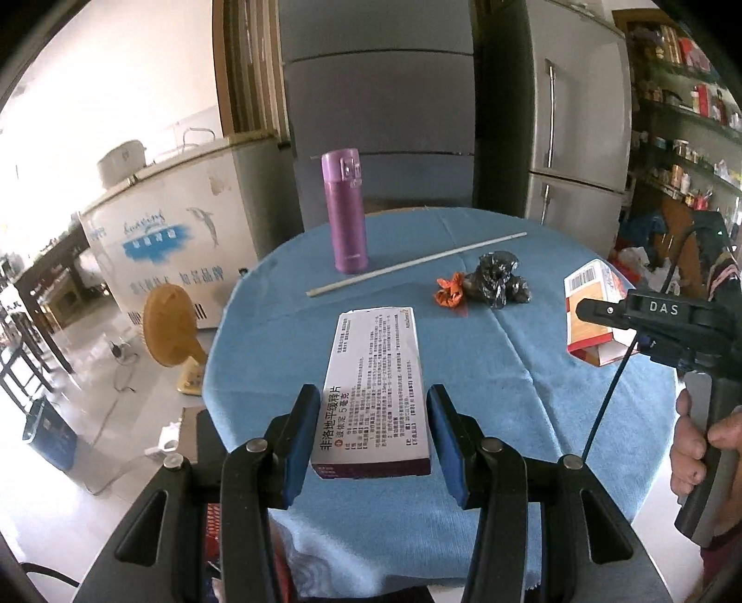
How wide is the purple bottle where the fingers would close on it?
5.9 centimeters

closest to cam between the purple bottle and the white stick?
The purple bottle

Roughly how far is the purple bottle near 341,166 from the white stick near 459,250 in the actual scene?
30.3 centimeters

